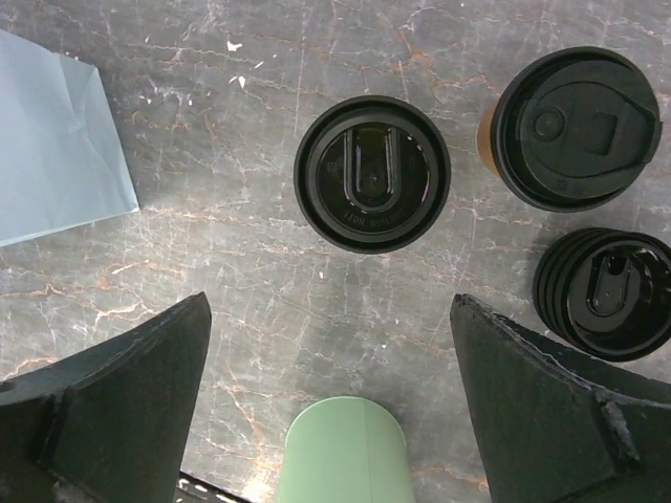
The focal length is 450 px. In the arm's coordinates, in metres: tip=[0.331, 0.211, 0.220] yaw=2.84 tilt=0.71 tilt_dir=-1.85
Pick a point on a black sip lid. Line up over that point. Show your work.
Black sip lid: pixel (371, 168)
Spot straight below the gripper: (335, 245)
Gap right in the image ≈ 0.020 m
Gap up in the image ≈ 0.045 m
Image right, in the arm's axes = (cos(yaw), sin(yaw)) = (cos(2.84), sin(2.84)) = (-0.955, 0.297)
Image up, in the arm's axes = (-sin(yaw), cos(yaw)) = (-0.297, -0.955)
Move = gap right * image right + gap up * image up = 0.020 * (-0.955, 0.297) + 0.045 * (-0.297, -0.955) = (-0.032, -0.037) m
Target = tip + move = (0.331, 0.211) + (-0.032, -0.037) = (0.299, 0.174) m
Distance to move = sqrt((-0.032)^2 + (-0.037)^2) = 0.049 m
Lined up before the move (within 0.02 m)? 0.049 >= 0.02, so no
